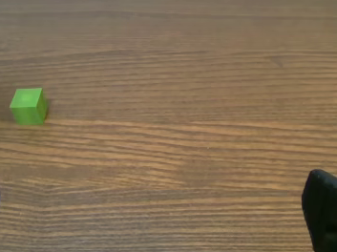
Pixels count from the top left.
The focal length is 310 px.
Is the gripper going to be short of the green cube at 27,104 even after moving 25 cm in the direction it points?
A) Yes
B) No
B

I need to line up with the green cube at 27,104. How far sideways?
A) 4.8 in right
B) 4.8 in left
B

